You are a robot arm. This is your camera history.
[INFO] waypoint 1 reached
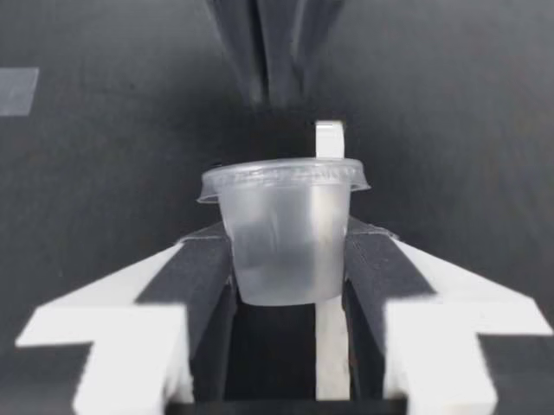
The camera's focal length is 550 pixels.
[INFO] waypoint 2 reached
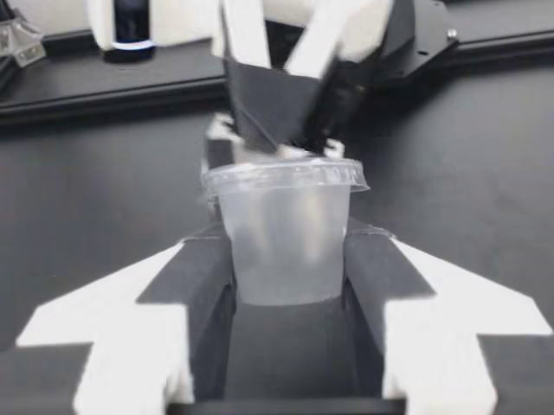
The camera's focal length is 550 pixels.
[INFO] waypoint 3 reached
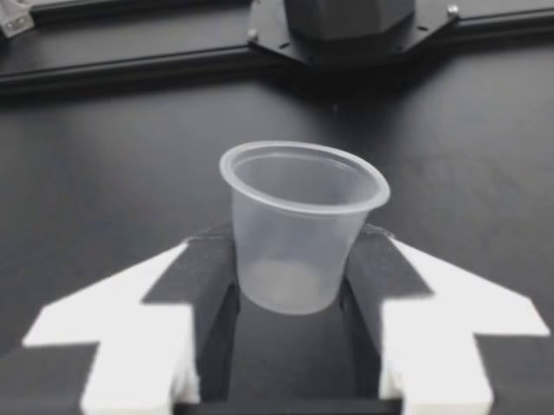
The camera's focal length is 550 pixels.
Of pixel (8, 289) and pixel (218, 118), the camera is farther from pixel (218, 118).
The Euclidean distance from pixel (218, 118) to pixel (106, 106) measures 12.0 cm.
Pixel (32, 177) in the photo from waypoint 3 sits 44.9 cm from the camera.
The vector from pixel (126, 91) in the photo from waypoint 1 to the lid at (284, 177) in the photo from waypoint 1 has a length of 10.1 cm.
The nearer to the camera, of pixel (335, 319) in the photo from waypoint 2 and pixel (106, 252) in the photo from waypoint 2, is pixel (335, 319) in the photo from waypoint 2.
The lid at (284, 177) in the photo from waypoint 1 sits 10.4 cm from the camera.
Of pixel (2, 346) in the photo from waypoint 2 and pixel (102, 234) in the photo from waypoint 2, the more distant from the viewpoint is pixel (102, 234) in the photo from waypoint 2.
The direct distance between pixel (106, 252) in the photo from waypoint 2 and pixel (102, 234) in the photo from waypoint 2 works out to 2.1 cm.
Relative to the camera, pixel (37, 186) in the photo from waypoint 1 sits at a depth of 17.3 cm.
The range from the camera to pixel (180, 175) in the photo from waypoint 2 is 45.9 cm.
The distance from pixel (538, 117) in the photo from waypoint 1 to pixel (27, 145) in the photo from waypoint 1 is 16.5 cm.
